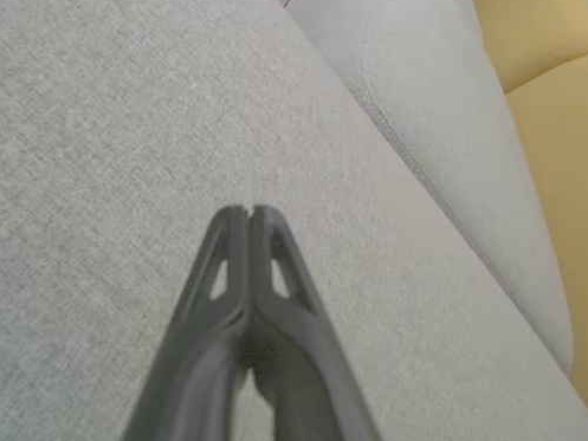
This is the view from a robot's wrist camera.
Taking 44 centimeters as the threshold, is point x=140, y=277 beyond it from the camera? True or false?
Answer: False
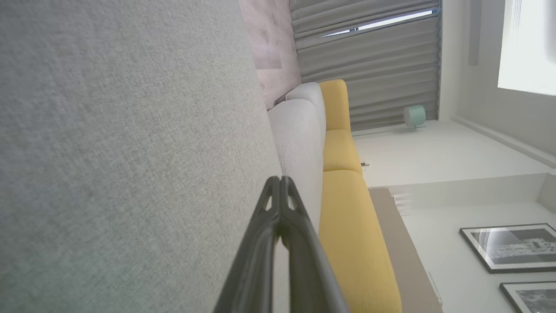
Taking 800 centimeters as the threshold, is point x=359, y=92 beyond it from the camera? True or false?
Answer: False
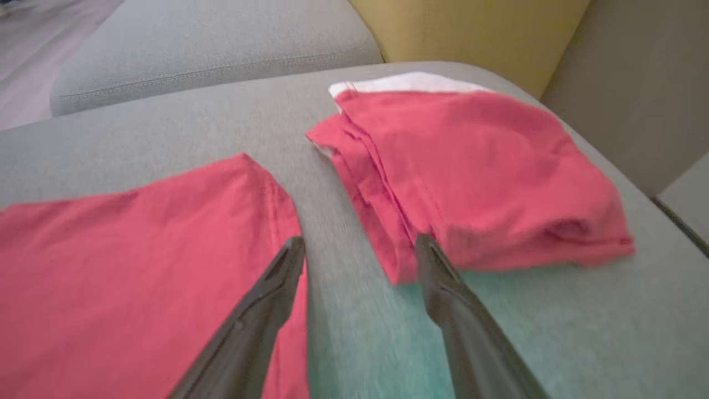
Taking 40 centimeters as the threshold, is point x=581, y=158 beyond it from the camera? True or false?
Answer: False
